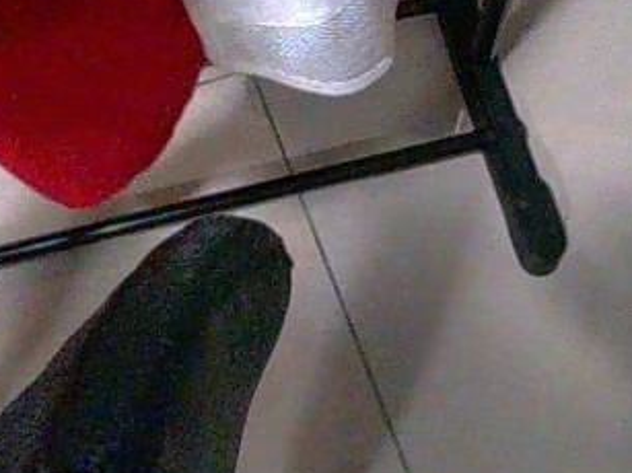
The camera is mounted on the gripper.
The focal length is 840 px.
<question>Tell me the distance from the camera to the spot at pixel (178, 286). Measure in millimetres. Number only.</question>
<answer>84</answer>
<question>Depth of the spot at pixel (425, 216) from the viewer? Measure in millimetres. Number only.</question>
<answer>706</answer>
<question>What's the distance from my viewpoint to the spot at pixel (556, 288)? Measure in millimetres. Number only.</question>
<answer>686</answer>
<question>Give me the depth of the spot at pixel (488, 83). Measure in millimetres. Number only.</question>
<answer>710</answer>
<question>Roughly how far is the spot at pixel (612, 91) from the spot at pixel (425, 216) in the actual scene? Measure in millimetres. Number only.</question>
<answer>213</answer>
